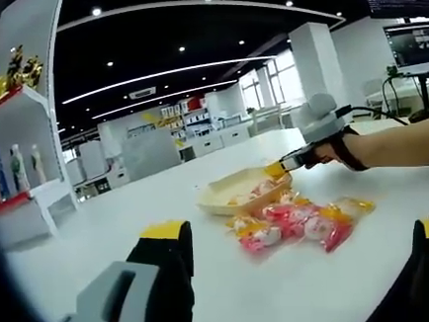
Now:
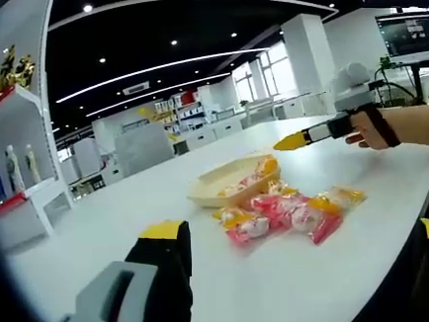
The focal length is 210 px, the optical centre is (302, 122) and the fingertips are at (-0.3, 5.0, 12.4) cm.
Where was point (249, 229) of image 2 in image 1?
[262, 238]
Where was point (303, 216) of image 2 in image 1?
[316, 225]
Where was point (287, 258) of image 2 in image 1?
[300, 265]
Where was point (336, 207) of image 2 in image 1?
[347, 217]
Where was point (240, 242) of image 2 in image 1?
[253, 250]
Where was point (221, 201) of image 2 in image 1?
[233, 210]
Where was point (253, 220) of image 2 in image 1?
[266, 229]
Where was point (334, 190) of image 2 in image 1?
[345, 200]
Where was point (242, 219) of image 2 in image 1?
[255, 228]
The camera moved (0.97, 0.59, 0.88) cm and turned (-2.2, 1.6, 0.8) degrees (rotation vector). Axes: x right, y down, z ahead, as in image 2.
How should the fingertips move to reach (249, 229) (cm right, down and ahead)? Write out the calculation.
In image 1: (262, 238)
Lens distortion: too large to triangulate
Depth by eye ~ 23.2 cm
Right of the camera ~ -6.6 cm
Down from the camera ~ 13.4 cm
Offset = (right, down, depth) - fingertips = (-6.6, 13.4, 23.2) - (-0.3, 5.0, 12.4) = (-6.3, 8.4, 10.8) cm
Between the fingers? no
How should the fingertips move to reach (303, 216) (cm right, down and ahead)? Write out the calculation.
In image 1: (316, 225)
Lens distortion: too large to triangulate
Depth by eye ~ 23.0 cm
Right of the camera ~ 0.2 cm
Down from the camera ~ 11.1 cm
Offset = (right, down, depth) - fingertips = (0.2, 11.1, 23.0) - (-0.3, 5.0, 12.4) = (0.5, 6.1, 10.6) cm
Between the fingers? no
